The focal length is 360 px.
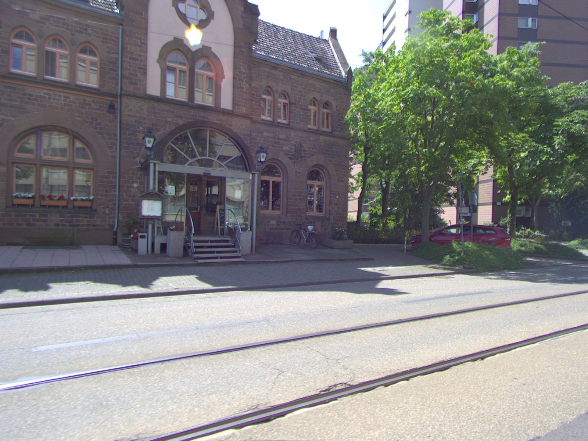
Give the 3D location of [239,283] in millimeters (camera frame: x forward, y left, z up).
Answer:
(8594, 1305, -1453)

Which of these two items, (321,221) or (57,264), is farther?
(321,221)

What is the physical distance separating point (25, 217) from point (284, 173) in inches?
399

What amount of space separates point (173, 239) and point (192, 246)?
612 mm

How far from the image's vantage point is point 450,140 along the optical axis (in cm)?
1588

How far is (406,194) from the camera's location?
31483 millimetres

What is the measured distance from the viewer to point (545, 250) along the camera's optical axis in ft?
64.9

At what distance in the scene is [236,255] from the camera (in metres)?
11.3

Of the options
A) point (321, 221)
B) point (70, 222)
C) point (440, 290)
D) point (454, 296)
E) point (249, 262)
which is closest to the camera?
point (454, 296)

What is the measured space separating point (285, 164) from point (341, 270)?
7.28m

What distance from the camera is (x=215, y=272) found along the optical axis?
962 cm

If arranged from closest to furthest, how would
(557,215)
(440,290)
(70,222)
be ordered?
1. (440,290)
2. (70,222)
3. (557,215)

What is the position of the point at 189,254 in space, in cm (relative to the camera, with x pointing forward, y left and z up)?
(1091, 318, -100)

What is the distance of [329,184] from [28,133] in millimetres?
12476

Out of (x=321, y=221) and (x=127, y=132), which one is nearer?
(x=127, y=132)

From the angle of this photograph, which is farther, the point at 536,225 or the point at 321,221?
the point at 536,225

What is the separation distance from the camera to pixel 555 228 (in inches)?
1553

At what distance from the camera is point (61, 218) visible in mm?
12031

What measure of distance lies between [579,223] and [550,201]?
331cm

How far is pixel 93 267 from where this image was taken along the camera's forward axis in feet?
29.6

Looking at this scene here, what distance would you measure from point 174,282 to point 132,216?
5771 millimetres

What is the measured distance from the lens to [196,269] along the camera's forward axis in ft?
31.7

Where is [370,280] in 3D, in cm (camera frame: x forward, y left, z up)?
(997, -208, -159)
